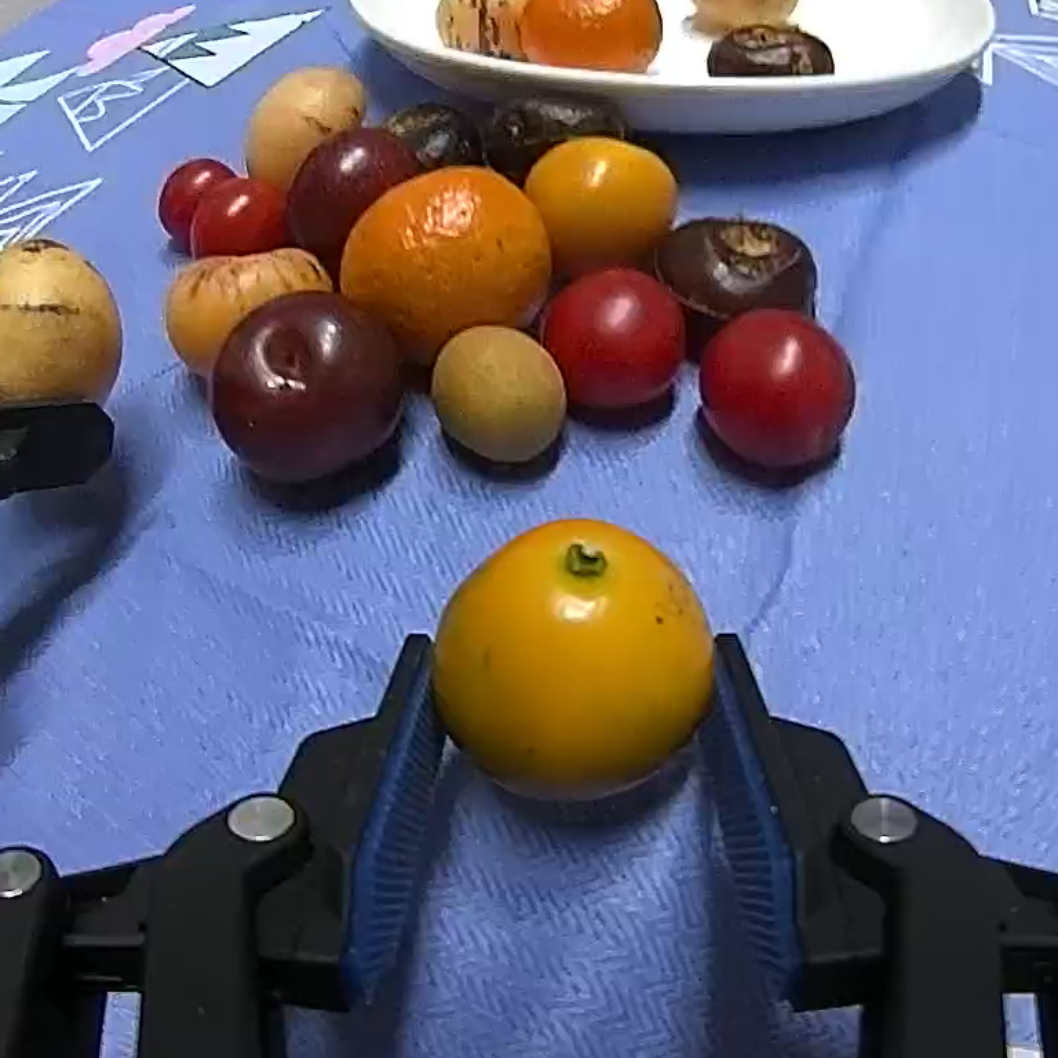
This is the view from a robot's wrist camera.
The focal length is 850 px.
<question>Say whether the yellow-orange tomato at (569, 678) appears up or down from the dark brown fruit at (309, 380) in the image.</question>
<answer>Down.</answer>
<question>The yellow-orange tomato at (569, 678) stays where it is. Does the dark brown fruit at (309, 380) need to be moved left or right to reach it?</question>
<answer>Right.</answer>
<question>Is the dark brown fruit at (309, 380) less than 16 mm wide?</question>
<answer>No.</answer>
<question>Assuming the yellow-orange tomato at (569, 678) stays put, should the white plate at (898, 13) be carried down or up in the picture to reach it?</question>
<answer>Down.</answer>
<question>Is the white plate at (898, 13) positioned on the right or on the left of the yellow-orange tomato at (569, 678), as seen in the image?</question>
<answer>Right.</answer>
<question>Answer farther or closer: relative to the camera, which way must the white plate at (898, 13) move to reach the yellow-orange tomato at (569, 678)?</question>
<answer>Closer.</answer>
<question>is the yellow-orange tomato at (569, 678) closer to the camera than the dark brown fruit at (309, 380) or farther? one word please</question>
<answer>Closer.</answer>
<question>Please say whether the yellow-orange tomato at (569, 678) is narrow enough for gripper fingers that open to 85 mm.</question>
<answer>Yes.</answer>
